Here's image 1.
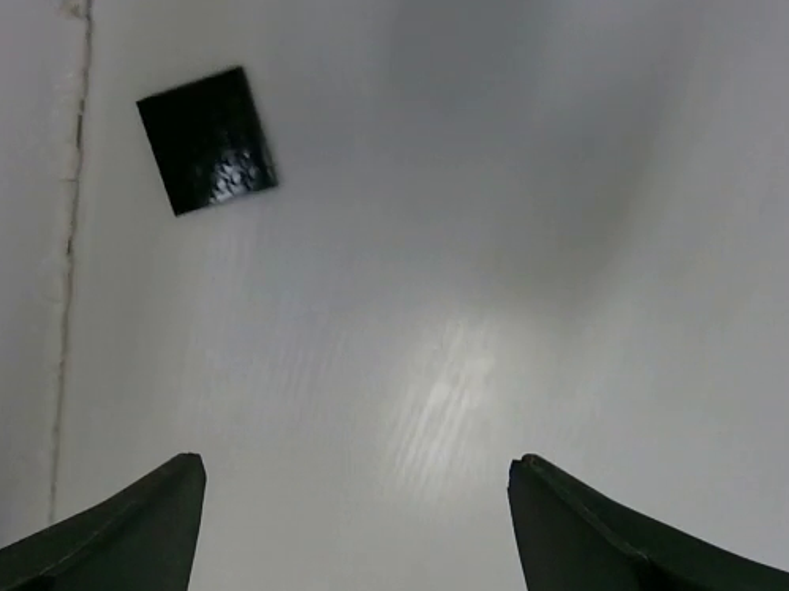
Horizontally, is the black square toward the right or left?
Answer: left
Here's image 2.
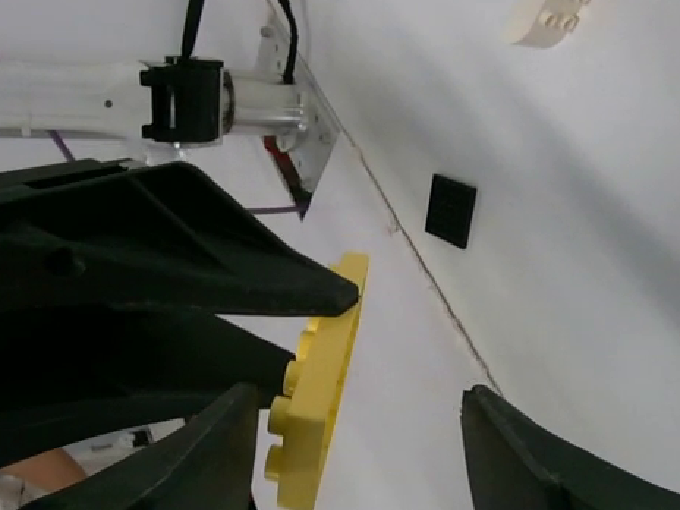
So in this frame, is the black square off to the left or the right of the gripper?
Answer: right
